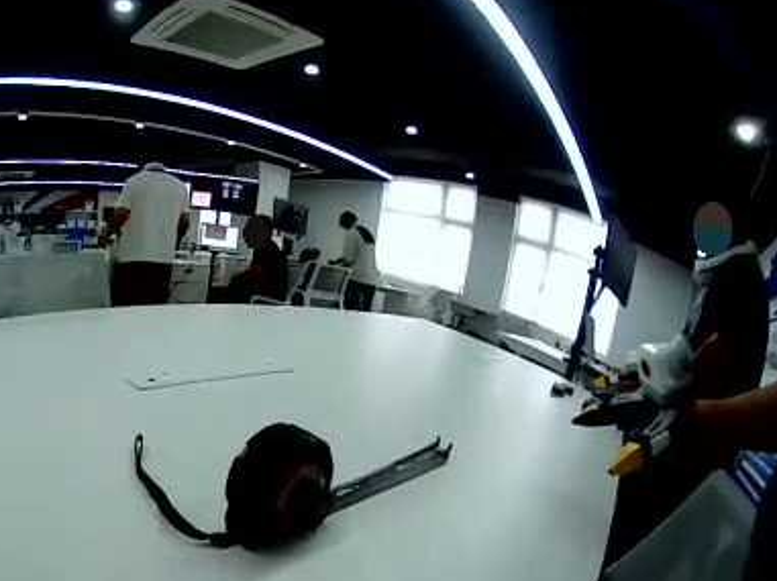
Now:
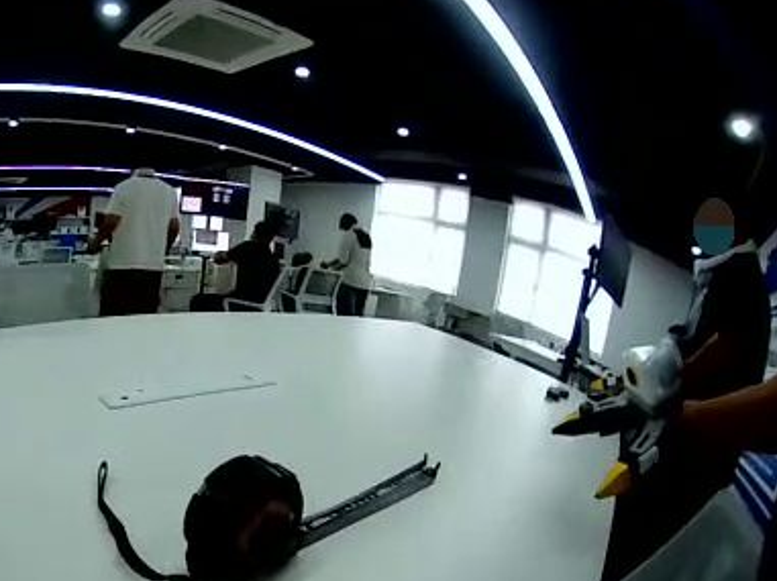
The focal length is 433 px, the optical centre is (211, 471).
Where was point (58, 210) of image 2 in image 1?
[65, 205]
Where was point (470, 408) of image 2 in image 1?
[478, 399]
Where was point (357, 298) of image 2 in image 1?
[365, 295]
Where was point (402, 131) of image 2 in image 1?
[411, 129]
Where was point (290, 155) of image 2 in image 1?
[298, 152]
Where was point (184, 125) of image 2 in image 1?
[194, 121]
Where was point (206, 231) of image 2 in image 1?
[216, 226]
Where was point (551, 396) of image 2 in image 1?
[556, 392]
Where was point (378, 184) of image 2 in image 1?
[386, 182]
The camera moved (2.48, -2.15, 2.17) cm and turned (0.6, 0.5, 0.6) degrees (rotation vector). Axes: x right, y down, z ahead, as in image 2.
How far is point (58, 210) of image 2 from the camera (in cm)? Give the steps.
In image 1: (65, 205)
Lens distortion: too large to triangulate
Depth ≈ 562.1 cm
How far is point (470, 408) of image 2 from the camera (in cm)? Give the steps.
In image 1: (478, 399)
Lens distortion: too large to triangulate
Depth ≈ 76.8 cm
